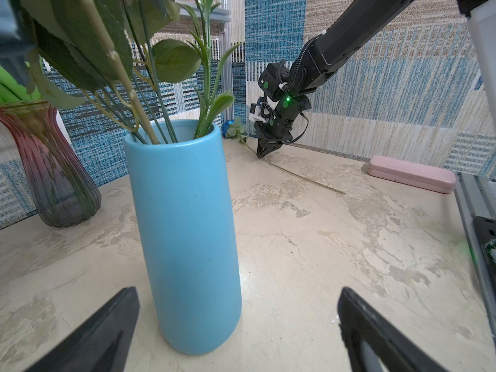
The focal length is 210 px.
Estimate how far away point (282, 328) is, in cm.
24.5
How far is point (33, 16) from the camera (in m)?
0.094
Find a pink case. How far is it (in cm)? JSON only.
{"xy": [434, 179], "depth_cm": 45.9}
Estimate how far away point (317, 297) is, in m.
0.273
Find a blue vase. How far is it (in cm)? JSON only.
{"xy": [178, 173], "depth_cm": 14.0}
